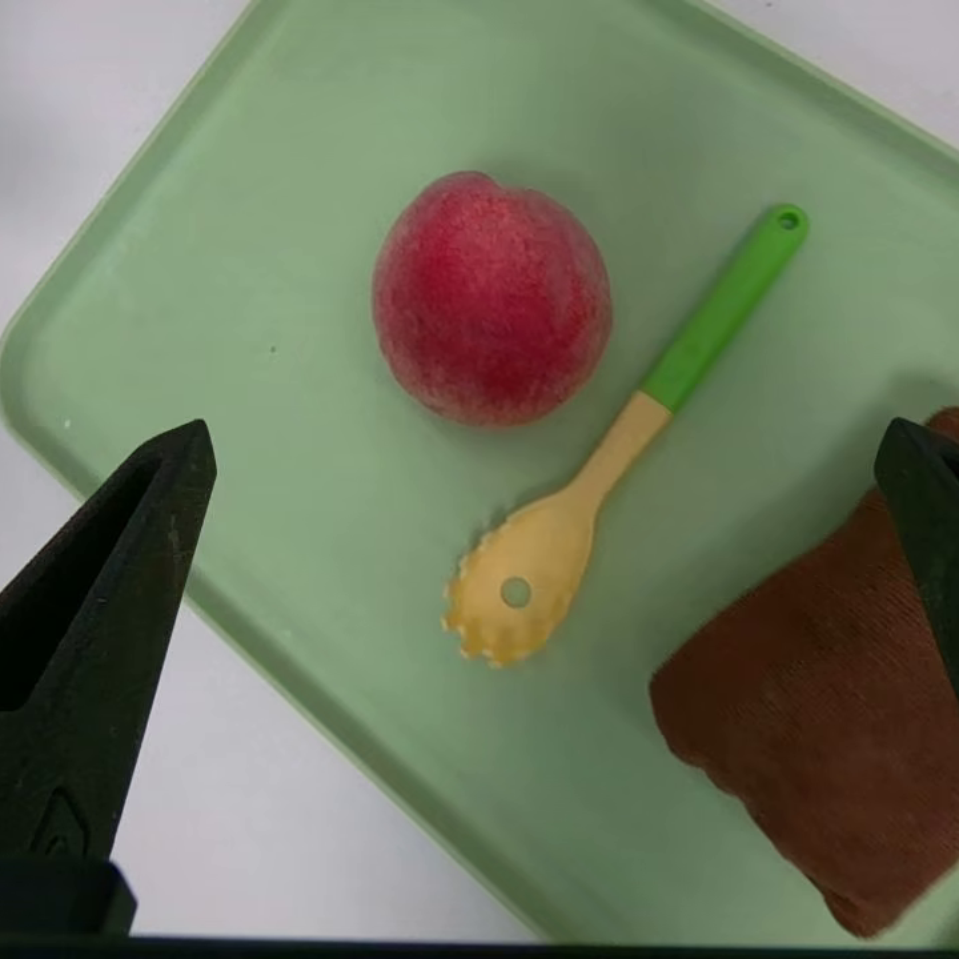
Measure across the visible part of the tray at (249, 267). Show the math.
True span ≈ 27.6 cm
Edges: (396, 803), (908, 125)
Apparent span = √((908 − 396)² + (803 − 125)²) = 850 px
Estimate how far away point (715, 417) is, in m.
0.28
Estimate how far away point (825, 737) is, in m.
0.21
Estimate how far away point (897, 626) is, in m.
0.21
